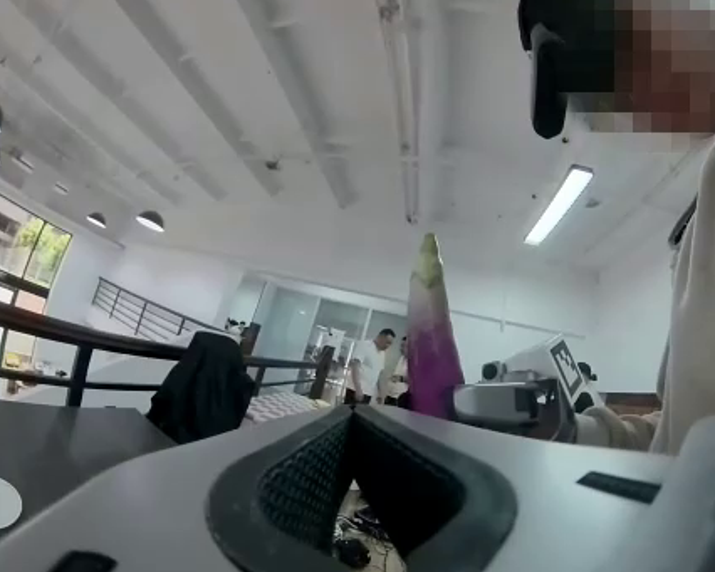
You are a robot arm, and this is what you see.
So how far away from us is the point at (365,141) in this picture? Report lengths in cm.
260
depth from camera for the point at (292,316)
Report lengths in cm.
439
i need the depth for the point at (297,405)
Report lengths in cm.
175
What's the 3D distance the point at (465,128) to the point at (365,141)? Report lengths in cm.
109
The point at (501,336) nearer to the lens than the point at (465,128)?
No.
